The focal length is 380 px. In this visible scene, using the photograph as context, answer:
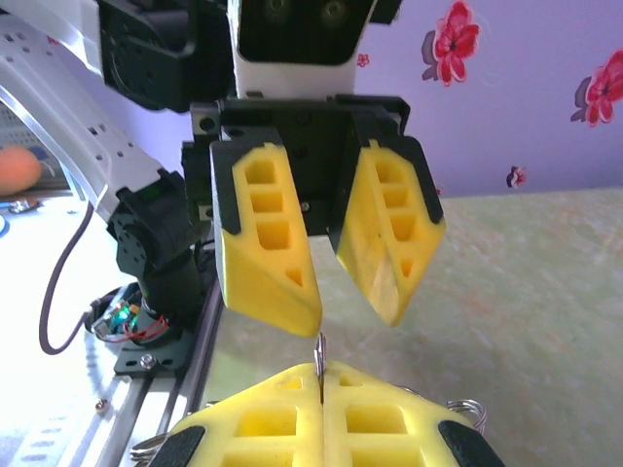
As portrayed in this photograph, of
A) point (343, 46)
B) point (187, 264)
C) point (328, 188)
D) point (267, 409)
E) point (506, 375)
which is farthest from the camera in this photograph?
point (187, 264)

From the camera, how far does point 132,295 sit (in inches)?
17.84

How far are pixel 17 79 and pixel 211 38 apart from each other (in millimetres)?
212

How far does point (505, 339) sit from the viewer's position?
0.375 m

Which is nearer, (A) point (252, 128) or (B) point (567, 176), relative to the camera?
(A) point (252, 128)

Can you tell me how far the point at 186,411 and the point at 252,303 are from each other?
263 millimetres

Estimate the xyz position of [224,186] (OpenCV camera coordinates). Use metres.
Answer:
(-0.028, -0.015, 0.120)

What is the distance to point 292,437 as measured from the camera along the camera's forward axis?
0.199 feet

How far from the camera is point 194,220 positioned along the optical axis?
177 millimetres

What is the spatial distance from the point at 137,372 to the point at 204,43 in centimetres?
29.5

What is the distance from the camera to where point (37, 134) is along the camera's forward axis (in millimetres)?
338

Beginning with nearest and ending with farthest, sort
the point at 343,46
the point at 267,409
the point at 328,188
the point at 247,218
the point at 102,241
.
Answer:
the point at 267,409 < the point at 247,218 < the point at 343,46 < the point at 328,188 < the point at 102,241

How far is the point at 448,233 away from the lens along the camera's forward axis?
54.1cm

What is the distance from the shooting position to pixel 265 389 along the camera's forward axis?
0.077 m

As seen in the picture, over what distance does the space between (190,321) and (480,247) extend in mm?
379

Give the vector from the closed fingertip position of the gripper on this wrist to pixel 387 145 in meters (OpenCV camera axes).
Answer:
(0.026, -0.070, 0.052)

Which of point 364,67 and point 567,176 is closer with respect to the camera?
point 364,67

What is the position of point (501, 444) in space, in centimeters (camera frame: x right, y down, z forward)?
(14.5, 16.2, 29.0)

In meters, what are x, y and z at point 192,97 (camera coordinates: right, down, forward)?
(-0.074, -0.083, 0.230)

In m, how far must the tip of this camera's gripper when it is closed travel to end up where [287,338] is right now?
0.309

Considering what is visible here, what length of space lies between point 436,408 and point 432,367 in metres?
0.312

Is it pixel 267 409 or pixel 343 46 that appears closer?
pixel 267 409

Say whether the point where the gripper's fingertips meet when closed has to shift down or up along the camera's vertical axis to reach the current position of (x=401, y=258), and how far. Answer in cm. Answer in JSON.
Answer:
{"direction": "up", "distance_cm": 2.9}

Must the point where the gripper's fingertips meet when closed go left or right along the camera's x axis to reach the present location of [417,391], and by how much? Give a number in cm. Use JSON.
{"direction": "right", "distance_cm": 8.9}

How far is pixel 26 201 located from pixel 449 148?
760mm

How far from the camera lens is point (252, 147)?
13.2 cm

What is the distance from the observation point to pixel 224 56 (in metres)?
0.232
